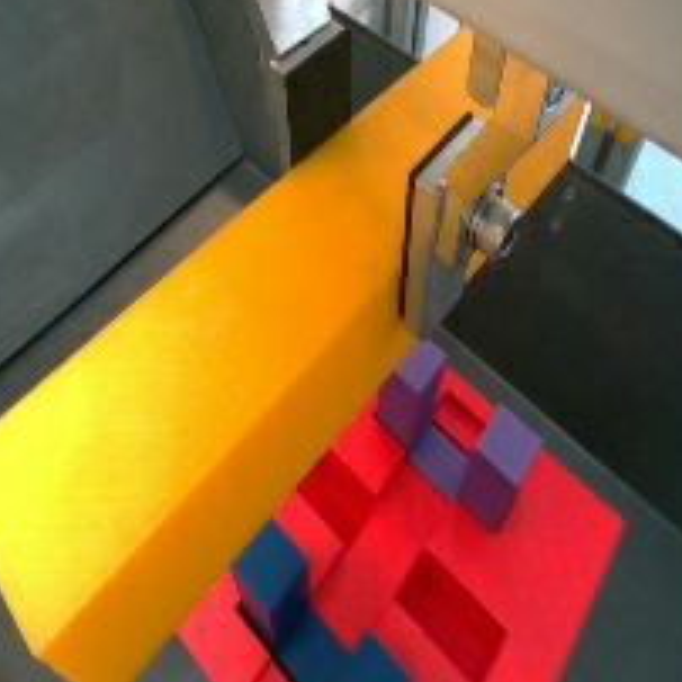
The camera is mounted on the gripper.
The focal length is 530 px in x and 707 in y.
Straight-line distance, point [173, 609] to the board at pixel [521, 579]?
[A] 48.7 centimeters
[B] 27.5 centimeters
Answer:
[B] 27.5 centimeters
Determine whether the board at pixel [521, 579] is positioned farther from the camera than point [173, 609].
[A] Yes
[B] No
Answer:
[A] Yes
Okay, point [211, 211] versus point [447, 406]: which one's closer to the camera?
[A] point [447, 406]
[B] point [211, 211]
Answer:
[A] point [447, 406]
Point [552, 410] or point [518, 558]: which one is farther away from the camera?
[A] point [552, 410]
[B] point [518, 558]
Answer:
[A] point [552, 410]
So how far is point [447, 406] from point [352, 460]?
[A] 17.2 centimeters
[B] 8.2 centimeters
[C] 35.9 centimeters
Answer:
[B] 8.2 centimeters
Farther one, point [312, 221] or point [352, 460]?
[A] point [352, 460]
[B] point [312, 221]
Answer:
[A] point [352, 460]
